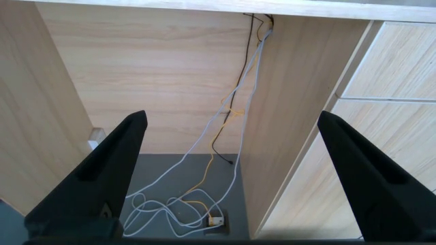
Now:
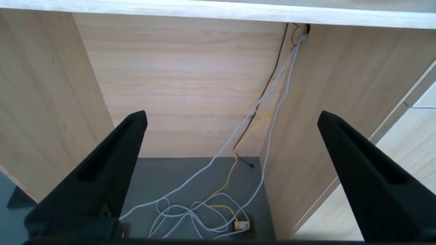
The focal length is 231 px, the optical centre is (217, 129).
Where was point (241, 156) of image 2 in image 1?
[220, 153]
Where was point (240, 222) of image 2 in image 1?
[214, 217]
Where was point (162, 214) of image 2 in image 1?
[137, 209]
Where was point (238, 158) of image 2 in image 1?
[216, 154]
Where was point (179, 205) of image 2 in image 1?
[154, 201]
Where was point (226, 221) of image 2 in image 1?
[200, 217]
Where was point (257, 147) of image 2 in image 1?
[235, 143]
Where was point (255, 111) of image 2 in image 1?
[229, 108]
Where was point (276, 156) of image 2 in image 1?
[250, 152]
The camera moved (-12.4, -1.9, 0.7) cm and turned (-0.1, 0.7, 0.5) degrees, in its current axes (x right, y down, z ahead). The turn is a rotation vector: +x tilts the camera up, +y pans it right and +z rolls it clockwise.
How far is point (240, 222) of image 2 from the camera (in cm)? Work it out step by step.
Match in image 1: (214, 217)
Lens distortion: small
Corrected for the turn = (214, 217) rotated by (0.1, -0.7, -0.5) degrees = (212, 217)
Shift in x = 212 - 240 = -28 px
Pixels from centre = 212 - 217 = -5 px
Depth = (focal length * move right - pixels from centre * move ahead) / shift = (231 * (-12.4) - (-5) * 0.7) / (-28) = (-2864.4 - (-3.5)) / (-28) = -2860.9 / (-28) = 102.2 cm
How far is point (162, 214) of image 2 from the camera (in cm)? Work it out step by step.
Match in image 1: (137, 209)
Lens distortion: small
Corrected for the turn = (137, 209) rotated by (0.1, -0.7, -0.5) degrees = (135, 210)
Shift in x = 135 - 162 = -27 px
Pixels from centre = 135 - 217 = -82 px
Depth = (focal length * move right - pixels from centre * move ahead) / shift = (231 * (-12.4) - (-82) * 0.7) / (-27) = (-2864.4 - (-57.4)) / (-27) = -2807 / (-27) = 104.0 cm
